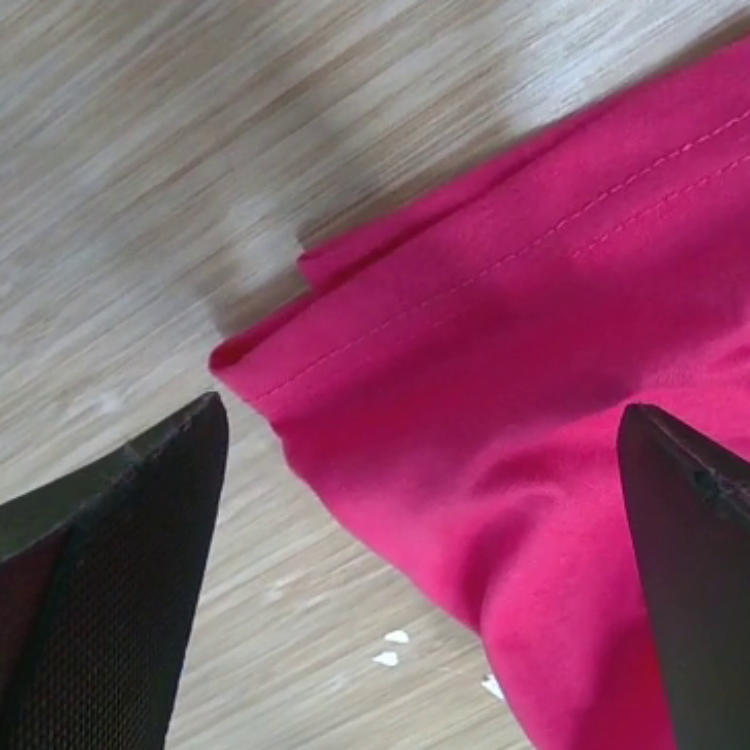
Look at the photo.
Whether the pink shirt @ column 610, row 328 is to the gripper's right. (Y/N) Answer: Y
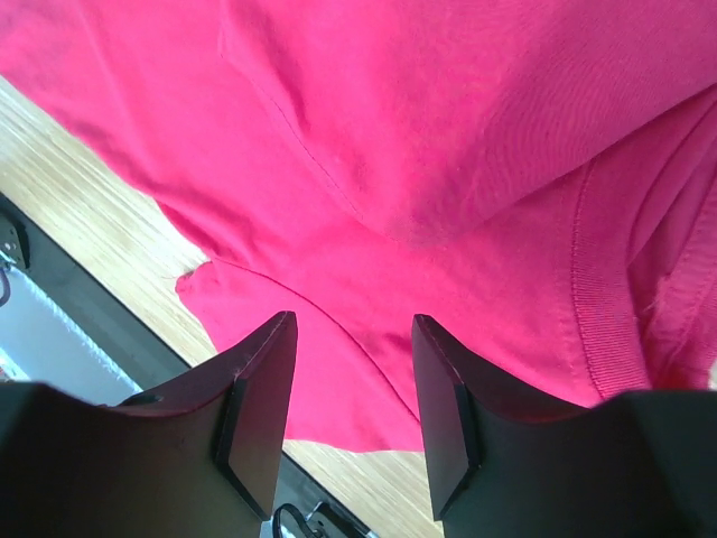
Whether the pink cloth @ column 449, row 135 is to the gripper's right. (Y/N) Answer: Y
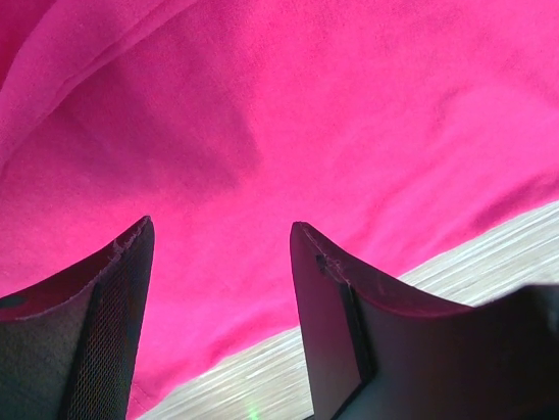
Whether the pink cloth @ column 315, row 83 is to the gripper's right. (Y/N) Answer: Y
